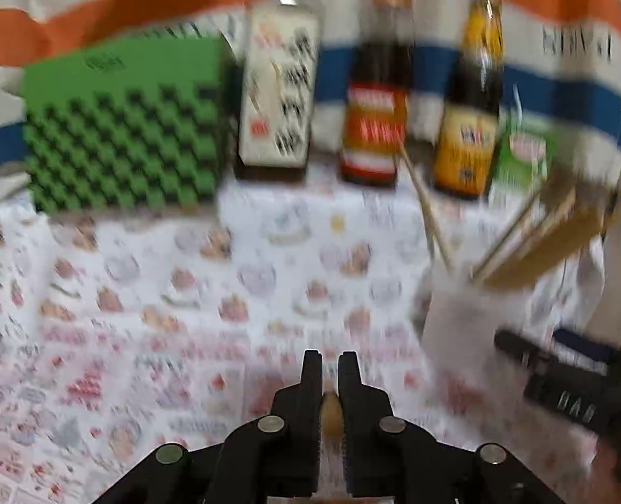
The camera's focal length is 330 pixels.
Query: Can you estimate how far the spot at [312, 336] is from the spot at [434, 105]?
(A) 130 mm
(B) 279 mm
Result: B
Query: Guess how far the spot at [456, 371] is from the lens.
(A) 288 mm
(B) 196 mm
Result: A
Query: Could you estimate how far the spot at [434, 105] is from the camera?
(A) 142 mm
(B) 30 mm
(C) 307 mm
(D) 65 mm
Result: C
